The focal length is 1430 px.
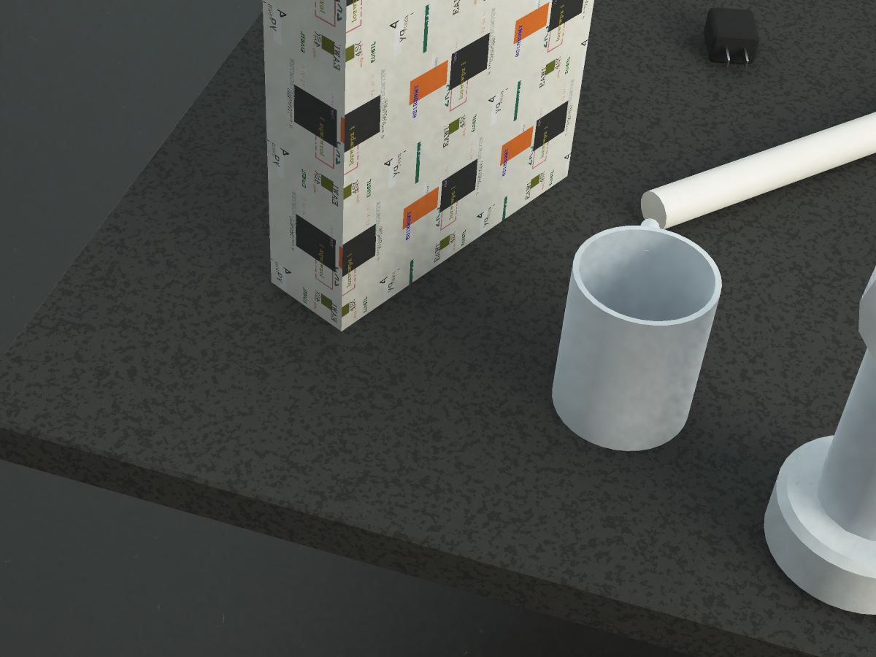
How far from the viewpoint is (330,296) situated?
76.8 cm

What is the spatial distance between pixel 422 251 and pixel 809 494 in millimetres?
255

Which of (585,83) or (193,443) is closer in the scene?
(193,443)

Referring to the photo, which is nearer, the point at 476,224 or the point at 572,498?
the point at 572,498

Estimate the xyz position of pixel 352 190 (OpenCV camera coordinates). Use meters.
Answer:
(-0.043, -0.069, 0.717)

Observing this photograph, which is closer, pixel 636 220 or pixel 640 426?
pixel 640 426

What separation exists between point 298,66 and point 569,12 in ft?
0.59

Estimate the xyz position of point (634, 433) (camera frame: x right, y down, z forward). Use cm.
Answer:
(9.9, 5.3, 72.0)

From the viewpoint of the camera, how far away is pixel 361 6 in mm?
646

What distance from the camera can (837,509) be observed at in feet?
2.14

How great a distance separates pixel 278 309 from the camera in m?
0.79

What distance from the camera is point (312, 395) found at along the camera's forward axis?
74.4 centimetres

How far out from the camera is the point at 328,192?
2.364 feet

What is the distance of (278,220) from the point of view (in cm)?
76.6

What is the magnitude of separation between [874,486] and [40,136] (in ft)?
4.83

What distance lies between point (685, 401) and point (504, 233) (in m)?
0.18

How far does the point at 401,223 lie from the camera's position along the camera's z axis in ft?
2.52

